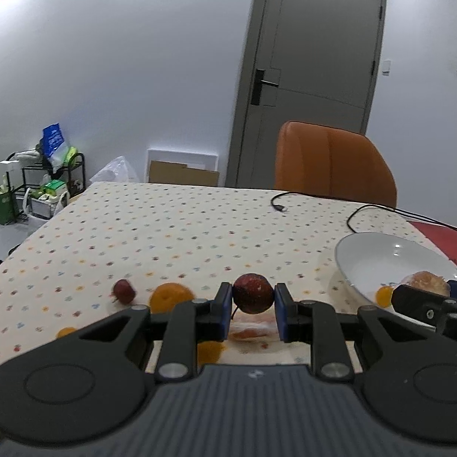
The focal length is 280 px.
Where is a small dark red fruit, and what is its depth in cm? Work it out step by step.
Location: (252, 290)
Endpoints: (253, 273), (253, 313)
Size in the image = 313 - 273 = 40 px
True size ≈ 2.2 cm
Depth = focal length * true size / size in the image = 280 * 2.2 / 40 = 15.4 cm
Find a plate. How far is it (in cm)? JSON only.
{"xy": [370, 260], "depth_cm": 36.3}
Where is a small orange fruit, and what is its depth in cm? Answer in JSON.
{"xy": [384, 293], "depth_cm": 28.0}
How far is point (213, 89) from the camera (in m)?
1.521
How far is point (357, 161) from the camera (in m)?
0.802
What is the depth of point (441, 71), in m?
0.949
